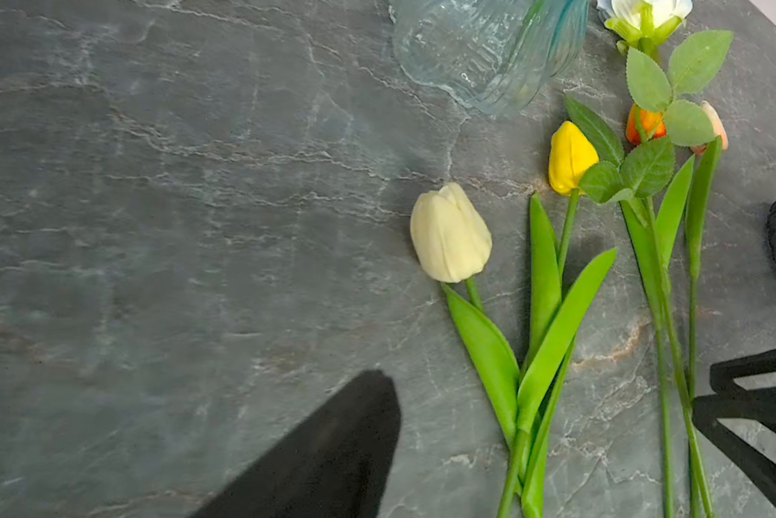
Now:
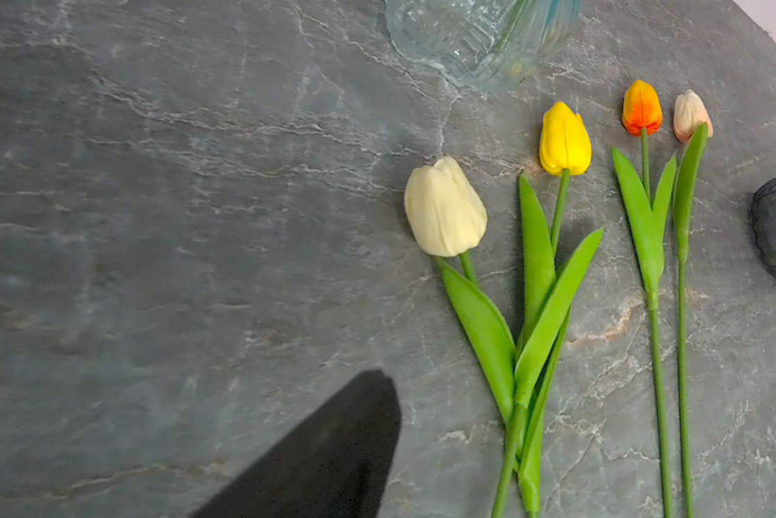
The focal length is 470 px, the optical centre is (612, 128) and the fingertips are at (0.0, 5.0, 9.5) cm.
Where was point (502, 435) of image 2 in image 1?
[506, 458]
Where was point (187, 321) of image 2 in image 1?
[199, 350]
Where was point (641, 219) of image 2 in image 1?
[642, 244]
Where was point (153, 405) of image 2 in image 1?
[166, 433]
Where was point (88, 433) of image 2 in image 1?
[105, 462]
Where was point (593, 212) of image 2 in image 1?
[602, 230]
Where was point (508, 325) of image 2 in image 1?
[512, 348]
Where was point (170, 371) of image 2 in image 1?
[183, 400]
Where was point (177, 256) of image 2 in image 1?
[191, 287]
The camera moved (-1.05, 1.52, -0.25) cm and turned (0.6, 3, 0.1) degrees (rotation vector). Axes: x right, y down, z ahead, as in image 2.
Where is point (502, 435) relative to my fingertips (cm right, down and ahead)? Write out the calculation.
Same point in image 1: (506, 458)
Lens distortion: small
With the camera's turn undone = (506, 458) rotated by (-0.6, -3, -0.1) degrees = (479, 470)
Parallax in y = 470 − 435 = 35 px
Pixels from centre = 470 − 128 = 342 px
Depth = (focal length × move down − pixels from centre × move ahead) ÷ parallax = (470 × 1.52 − 342 × (-0.25)) ÷ 35 = (714.4 − (-85.5)) ÷ 35 = 799.9 ÷ 35 = 22.9 cm
Right of the camera ≈ -5.4 cm
Down from the camera ≈ 14.0 cm
From the fingertips = (right, down, depth) − fingertips = (-5.4, 14.0, 22.9) − (0.0, 5.0, 9.5) = (-5.4, 9.0, 13.4) cm
Between the fingers? no
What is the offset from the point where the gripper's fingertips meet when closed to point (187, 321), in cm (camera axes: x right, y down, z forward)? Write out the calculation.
Same point in image 1: (199, 350)
Lens distortion: small
With the camera's turn undone = (199, 350) rotated by (-0.6, -3, -0.1) degrees = (151, 368)
Parallax in y = 368 − 321 = 47 px
Pixels from centre = 368 − 128 = 240 px
Depth = (focal length × move down − pixels from centre × move ahead) ÷ parallax = (470 × 1.52 − 240 × (-0.25)) ÷ 47 = (714.4 − (-60)) ÷ 47 = 774.4 ÷ 47 = 16.5 cm
Right of the camera ≈ -15.0 cm
Down from the camera ≈ 6.3 cm
From the fingertips = (right, down, depth) − fingertips = (-15.0, 6.3, 16.5) − (0.0, 5.0, 9.5) = (-15.0, 1.3, 7.0) cm
Between the fingers? no
